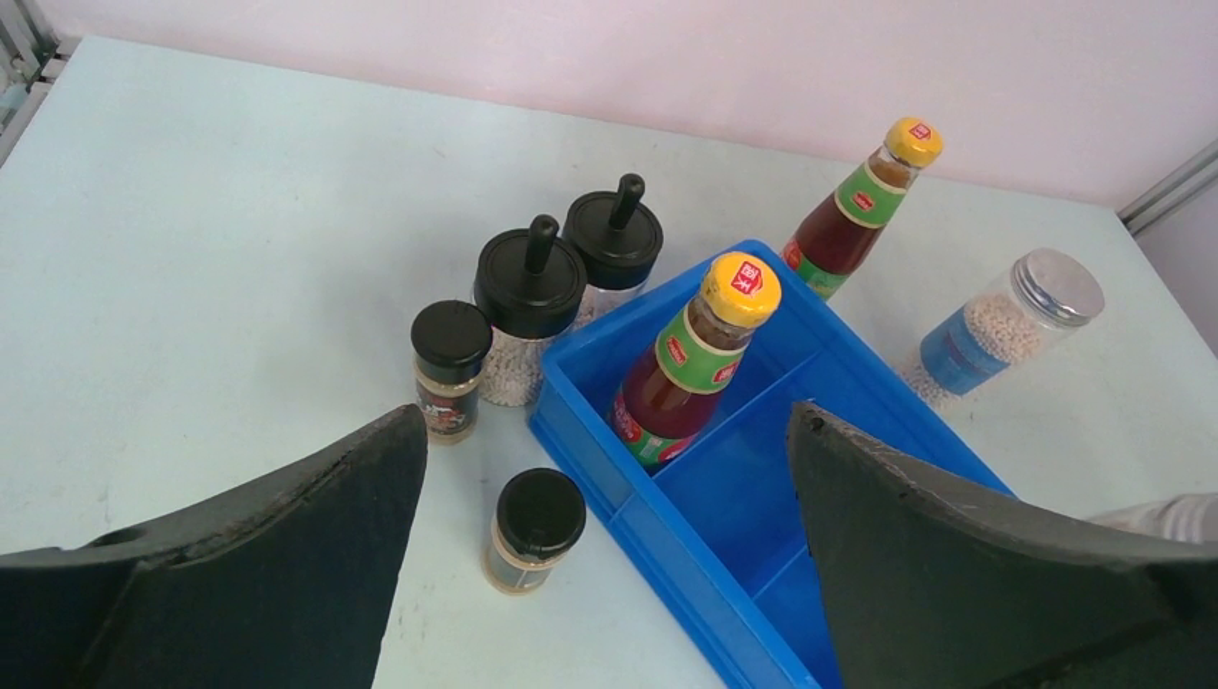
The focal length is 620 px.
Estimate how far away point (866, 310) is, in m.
0.56
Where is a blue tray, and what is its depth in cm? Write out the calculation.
Location: (728, 523)
Edges: (641, 571), (866, 348)
Apparent size = √((866 - 641)² + (571 - 348)²) = 317 px
Actual size ≈ 20.6 cm
Distance from the camera = focal length × actual size / apparent size = 620 × 20.6 / 317 = 40.3 cm
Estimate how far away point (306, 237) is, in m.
0.45
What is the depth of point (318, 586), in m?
0.10
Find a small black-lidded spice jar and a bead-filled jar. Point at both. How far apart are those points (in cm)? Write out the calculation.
Small black-lidded spice jar: pixel (450, 330), depth ≈ 31.6 cm
Bead-filled jar: pixel (530, 280), depth ≈ 33.9 cm
Difference across the image ≈ 4.7 cm
Depth difference = 33.9 - 31.6 = 2.3 cm
Total distance = √(difference across the image² + depth difference²) = √(4.7² + 2.3²) = 5.2 cm
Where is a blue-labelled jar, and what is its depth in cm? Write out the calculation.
Location: (1042, 300)
Edges: (975, 295), (1022, 362)
Apparent size = √((1022 - 975)² + (362 - 295)²) = 82 px
Actual size ≈ 5.6 cm
Distance from the camera = focal length × actual size / apparent size = 620 × 5.6 / 82 = 42.3 cm
